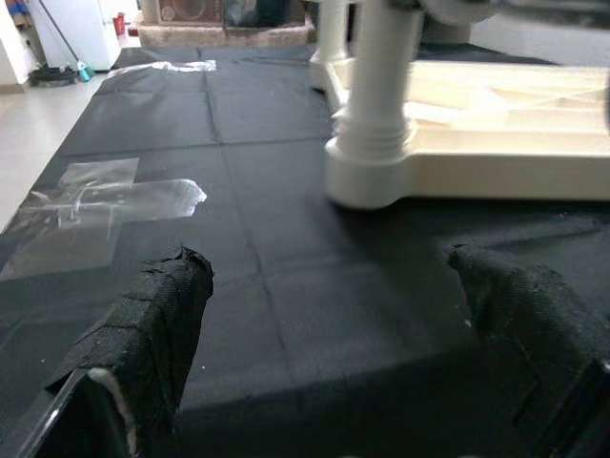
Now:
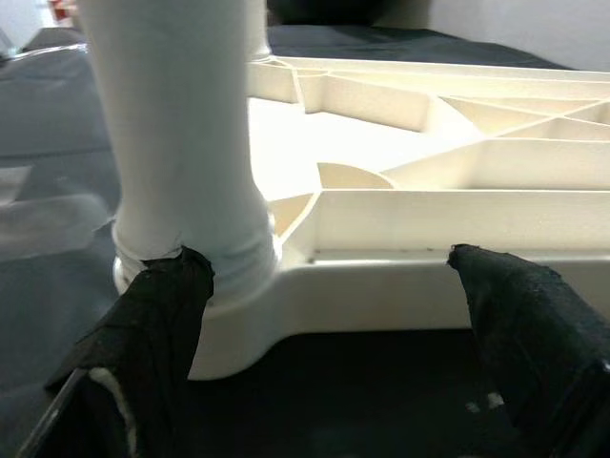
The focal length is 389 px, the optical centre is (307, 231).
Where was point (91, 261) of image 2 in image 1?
[196, 224]
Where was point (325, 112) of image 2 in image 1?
hidden
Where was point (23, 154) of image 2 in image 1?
[132, 150]
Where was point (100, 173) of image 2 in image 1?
[192, 165]
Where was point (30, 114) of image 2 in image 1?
[131, 120]
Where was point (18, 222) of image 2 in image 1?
[140, 197]
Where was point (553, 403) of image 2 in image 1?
on the gripper
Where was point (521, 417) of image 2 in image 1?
on the gripper
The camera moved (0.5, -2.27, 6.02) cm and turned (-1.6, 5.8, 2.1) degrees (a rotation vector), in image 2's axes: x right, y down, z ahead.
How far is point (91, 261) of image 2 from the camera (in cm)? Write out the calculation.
Match in image 1: (196, 224)
Lens distortion: small
Without the rotation = (196, 224) rotated by (1.6, -5.8, -2.1) degrees = (152, 218)
Parallax in x = 152 - 91 = 61 px
Pixels from centre = 152 - 307 = -155 px
Depth = (focal length * move right - pixels from centre * move ahead) / parallax = (389 * 0.5 - (-155) * 6.02) / 61 = (194.5 - (-933.1)) / 61 = 1127.6 / 61 = 18.5 cm
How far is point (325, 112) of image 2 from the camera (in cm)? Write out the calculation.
Match in image 1: hidden, so can't triangulate
Depth ~ 30.2 cm
